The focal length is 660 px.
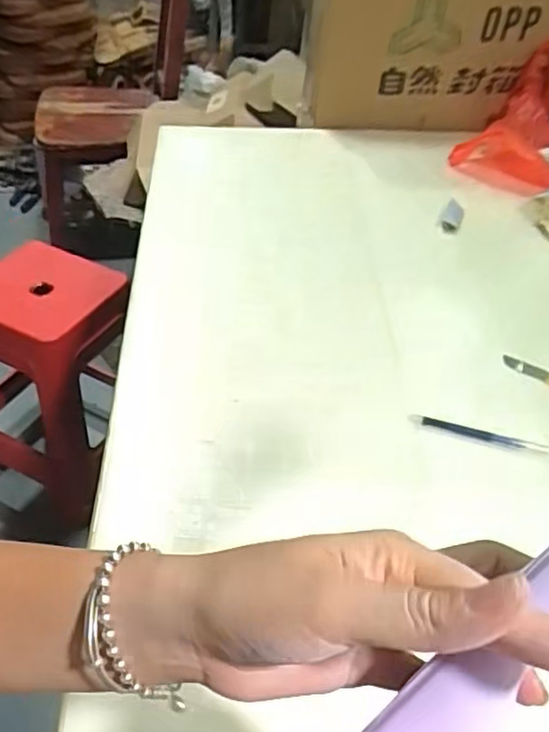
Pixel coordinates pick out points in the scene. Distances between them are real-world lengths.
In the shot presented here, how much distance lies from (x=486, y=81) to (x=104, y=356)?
1.02 meters

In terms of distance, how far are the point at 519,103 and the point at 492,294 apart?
463 mm

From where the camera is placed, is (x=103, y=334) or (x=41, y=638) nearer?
(x=41, y=638)

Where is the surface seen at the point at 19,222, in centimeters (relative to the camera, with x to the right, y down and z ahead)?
(-92.4, -49.7, 240.5)

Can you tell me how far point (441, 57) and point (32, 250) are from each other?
801 mm

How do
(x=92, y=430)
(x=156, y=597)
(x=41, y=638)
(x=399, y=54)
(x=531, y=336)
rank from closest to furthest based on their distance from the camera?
(x=156, y=597) < (x=41, y=638) < (x=531, y=336) < (x=399, y=54) < (x=92, y=430)

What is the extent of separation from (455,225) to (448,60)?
1.106ft

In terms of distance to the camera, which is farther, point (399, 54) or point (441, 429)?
point (399, 54)

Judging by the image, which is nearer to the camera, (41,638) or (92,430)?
(41,638)

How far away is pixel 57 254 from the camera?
1.36 metres

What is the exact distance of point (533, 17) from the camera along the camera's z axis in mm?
1208

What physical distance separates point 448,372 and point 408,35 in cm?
65.9

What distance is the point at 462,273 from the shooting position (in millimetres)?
946

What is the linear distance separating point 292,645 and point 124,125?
2.07m

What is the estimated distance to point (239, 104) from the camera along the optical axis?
1.62 metres

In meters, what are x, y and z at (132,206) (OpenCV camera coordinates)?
(-0.338, -0.352, 1.593)

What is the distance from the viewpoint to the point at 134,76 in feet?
8.83

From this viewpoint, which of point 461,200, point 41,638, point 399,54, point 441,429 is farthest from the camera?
point 399,54

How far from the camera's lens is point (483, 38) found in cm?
120.8

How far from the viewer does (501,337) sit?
836 millimetres

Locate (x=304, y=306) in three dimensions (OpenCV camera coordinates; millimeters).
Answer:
(32, -66, 882)

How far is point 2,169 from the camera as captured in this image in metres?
2.66

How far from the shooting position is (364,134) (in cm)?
124.6
